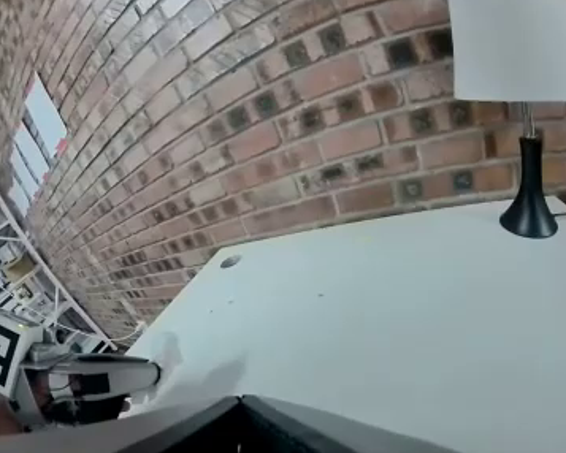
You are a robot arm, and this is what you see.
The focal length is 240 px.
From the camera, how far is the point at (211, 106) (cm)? 50.6 cm.
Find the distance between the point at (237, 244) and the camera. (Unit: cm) 66.7 cm.
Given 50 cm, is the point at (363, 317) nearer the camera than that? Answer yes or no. Yes.
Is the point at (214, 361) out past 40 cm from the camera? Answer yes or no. No.
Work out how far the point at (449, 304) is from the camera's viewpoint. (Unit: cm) 24.4 cm.
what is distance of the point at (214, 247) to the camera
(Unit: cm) 69.8 cm.
